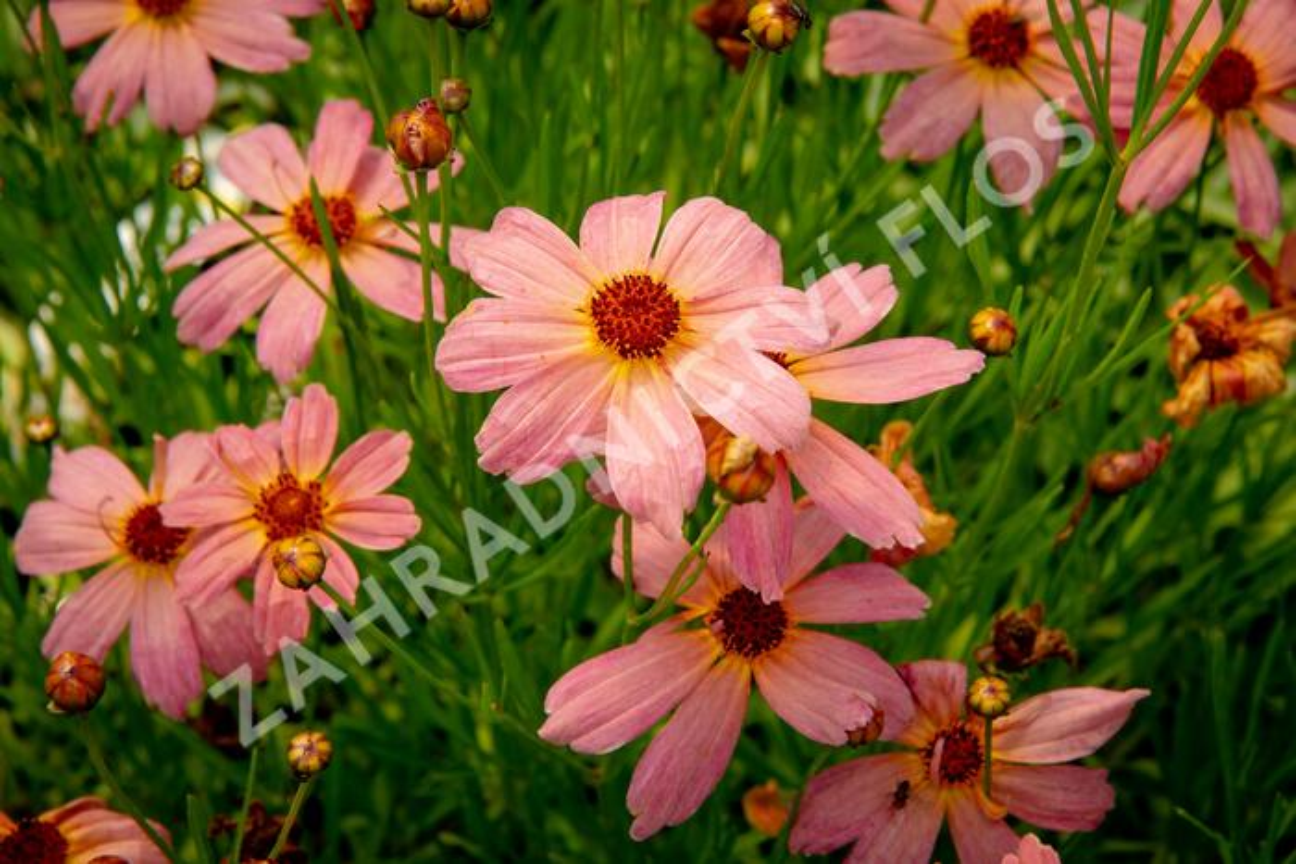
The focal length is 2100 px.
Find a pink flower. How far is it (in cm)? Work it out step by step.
Pixel: (630, 345)
Edge pixels: (437, 352), (822, 337)
Size in the image = √((822 - 437)² + (352 - 337)²) = 385 px
Actual size ≈ 4.2 cm
Depth = focal length · actual size / size in the image = 2100 · 4.2 / 385 = 22.9 cm
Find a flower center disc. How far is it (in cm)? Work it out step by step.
Pixel: (635, 317)
Edge pixels: (591, 300), (678, 332)
Size in the image = √((678 - 591)² + (332 - 300)²) = 93 px
Actual size ≈ 1.0 cm
Depth = focal length · actual size / size in the image = 2100 · 1.0 / 93 = 22.6 cm
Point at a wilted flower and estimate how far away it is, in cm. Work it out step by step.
Pixel: (1226, 354)
Edge pixels: (1161, 407), (1295, 309)
Size in the image = √((1295 - 1161)² + (407 - 309)²) = 166 px
Actual size ≈ 2.3 cm
Depth = focal length · actual size / size in the image = 2100 · 2.3 / 166 = 29.1 cm
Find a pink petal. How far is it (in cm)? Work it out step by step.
Pixel: (887, 370)
Edge pixels: (797, 378), (984, 361)
Size in the image = √((984 - 797)² + (378 - 361)²) = 188 px
Actual size ≈ 2.1 cm
Depth = focal length · actual size / size in the image = 2100 · 2.1 / 188 = 23.5 cm
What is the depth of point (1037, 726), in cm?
24.8
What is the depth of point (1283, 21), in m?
0.296
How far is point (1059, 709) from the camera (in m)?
0.247
